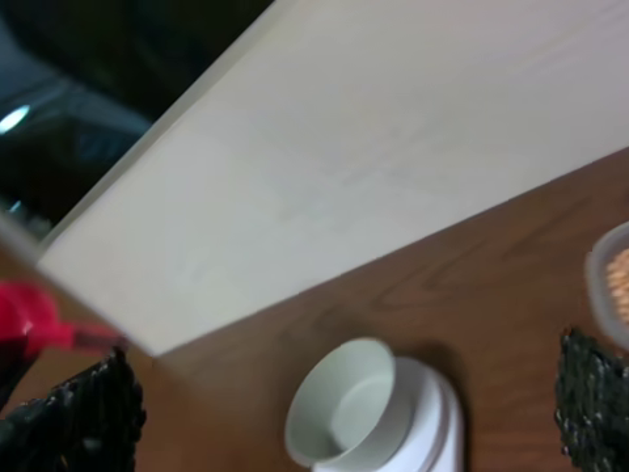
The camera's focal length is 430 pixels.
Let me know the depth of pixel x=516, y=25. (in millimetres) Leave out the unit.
443
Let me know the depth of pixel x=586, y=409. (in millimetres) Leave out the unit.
75
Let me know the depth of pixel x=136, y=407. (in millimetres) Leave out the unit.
99
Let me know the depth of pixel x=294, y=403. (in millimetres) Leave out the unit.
411
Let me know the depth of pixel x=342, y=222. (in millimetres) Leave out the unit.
667
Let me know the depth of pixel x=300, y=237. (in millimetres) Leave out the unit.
710
